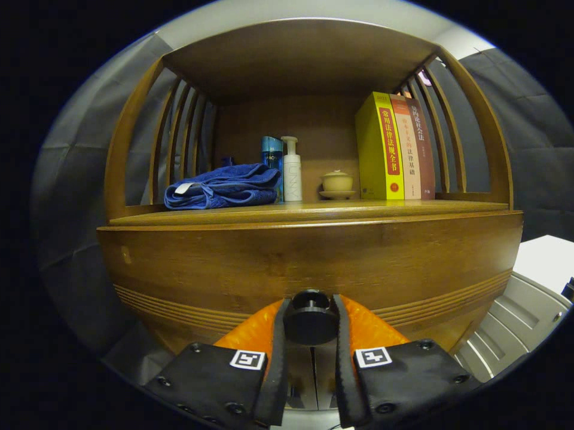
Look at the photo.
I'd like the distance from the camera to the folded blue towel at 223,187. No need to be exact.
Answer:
27 centimetres
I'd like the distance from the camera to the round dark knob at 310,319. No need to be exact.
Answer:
11 centimetres
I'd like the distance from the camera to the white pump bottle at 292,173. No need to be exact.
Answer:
48 centimetres
